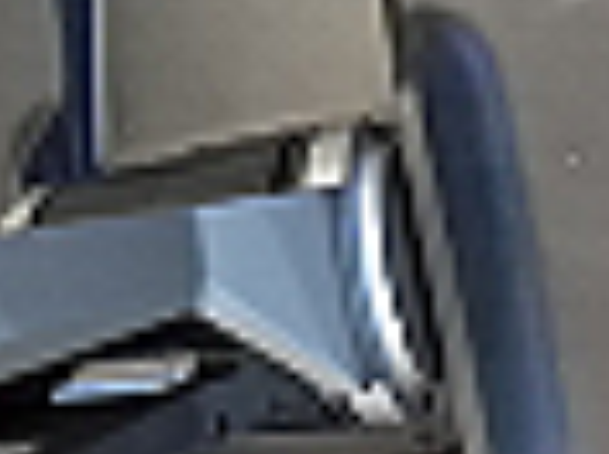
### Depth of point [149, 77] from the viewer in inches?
20.6 in.

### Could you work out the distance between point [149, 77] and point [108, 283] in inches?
11.9 in.

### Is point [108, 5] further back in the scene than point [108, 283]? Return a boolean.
True

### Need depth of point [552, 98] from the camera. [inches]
15.7 in.

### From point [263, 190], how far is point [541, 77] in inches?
5.2 in.

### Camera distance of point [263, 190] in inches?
13.8 in.

